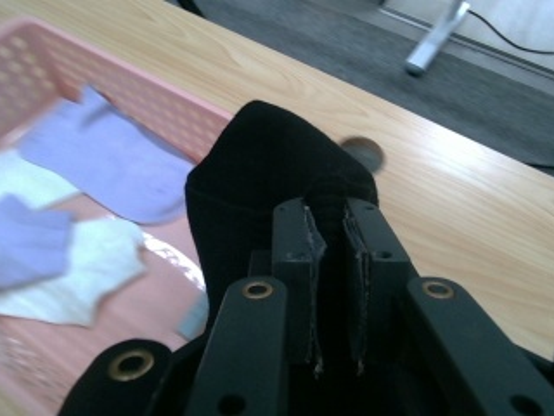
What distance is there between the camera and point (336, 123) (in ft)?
1.27

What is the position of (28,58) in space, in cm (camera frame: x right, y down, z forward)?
(-22.7, -13.7, 35.0)

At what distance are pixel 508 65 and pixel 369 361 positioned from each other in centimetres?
160.3

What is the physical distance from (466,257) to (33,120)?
42.8 cm

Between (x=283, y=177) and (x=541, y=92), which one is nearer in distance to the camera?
(x=283, y=177)

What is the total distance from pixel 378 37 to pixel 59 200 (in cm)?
135.4

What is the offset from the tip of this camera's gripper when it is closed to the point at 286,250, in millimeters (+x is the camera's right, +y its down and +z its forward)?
(-11, 3, -31)

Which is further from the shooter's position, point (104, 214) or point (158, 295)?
point (104, 214)

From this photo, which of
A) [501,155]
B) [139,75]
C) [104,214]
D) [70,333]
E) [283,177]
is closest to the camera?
[283,177]

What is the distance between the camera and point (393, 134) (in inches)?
15.07

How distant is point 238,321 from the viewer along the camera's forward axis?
0.203 feet

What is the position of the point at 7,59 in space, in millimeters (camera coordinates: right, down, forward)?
(-236, -130, 337)

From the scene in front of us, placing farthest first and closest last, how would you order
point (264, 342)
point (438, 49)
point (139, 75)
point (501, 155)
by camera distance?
1. point (438, 49)
2. point (501, 155)
3. point (139, 75)
4. point (264, 342)

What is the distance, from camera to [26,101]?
1.203 feet

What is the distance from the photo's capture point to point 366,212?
0.10 m

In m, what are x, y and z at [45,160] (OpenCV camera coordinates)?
(-0.213, -0.044, 0.353)

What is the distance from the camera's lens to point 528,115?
122.6cm

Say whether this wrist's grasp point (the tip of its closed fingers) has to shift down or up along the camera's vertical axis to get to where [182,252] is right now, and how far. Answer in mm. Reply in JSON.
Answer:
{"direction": "down", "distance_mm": 30}

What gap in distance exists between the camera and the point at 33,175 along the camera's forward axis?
0.34 m

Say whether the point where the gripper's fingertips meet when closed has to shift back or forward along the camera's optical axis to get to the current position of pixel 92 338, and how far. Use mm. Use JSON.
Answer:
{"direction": "forward", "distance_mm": 168}

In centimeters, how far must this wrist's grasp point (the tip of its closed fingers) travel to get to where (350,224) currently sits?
1.9

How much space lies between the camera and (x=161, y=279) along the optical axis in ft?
0.99

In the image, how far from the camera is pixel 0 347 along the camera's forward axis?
0.788 feet

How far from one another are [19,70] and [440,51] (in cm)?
139.0

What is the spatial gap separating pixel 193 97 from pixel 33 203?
0.553ft

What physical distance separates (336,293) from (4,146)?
0.39 meters

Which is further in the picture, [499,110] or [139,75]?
[499,110]
